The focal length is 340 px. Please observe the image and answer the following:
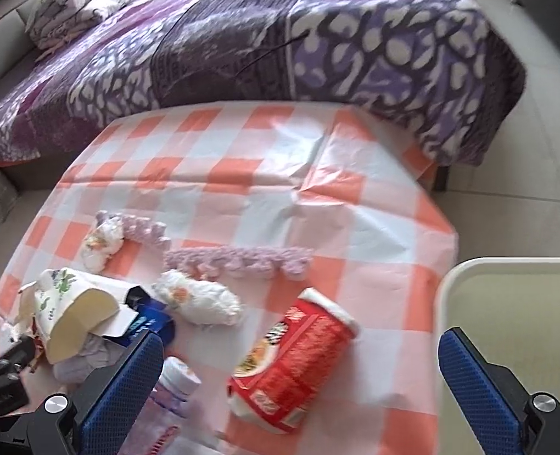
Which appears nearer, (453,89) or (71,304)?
(71,304)

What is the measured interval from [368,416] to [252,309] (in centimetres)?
12.5

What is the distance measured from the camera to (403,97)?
1.311ft

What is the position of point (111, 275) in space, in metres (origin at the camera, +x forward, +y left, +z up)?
(0.344, 0.189, -0.052)

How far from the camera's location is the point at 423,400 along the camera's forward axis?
0.597 feet

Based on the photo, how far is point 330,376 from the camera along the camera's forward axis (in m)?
0.223

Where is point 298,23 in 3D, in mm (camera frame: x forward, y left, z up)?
(418, -21, 289)

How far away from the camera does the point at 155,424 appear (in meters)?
0.199

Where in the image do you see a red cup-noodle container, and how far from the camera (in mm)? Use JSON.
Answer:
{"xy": [298, 370], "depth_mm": 196}

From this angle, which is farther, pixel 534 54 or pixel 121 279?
pixel 534 54

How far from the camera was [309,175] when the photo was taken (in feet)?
1.111

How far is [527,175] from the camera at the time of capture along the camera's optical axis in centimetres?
55.7

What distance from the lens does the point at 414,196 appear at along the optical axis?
1.043 ft

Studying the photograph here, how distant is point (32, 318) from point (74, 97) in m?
0.570

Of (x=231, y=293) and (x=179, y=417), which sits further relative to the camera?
(x=231, y=293)

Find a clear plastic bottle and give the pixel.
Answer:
(172,403)

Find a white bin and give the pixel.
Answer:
(550, 364)

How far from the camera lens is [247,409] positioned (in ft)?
0.642

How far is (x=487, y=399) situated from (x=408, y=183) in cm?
28.8

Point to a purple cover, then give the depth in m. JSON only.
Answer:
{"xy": [281, 35], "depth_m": 0.429}
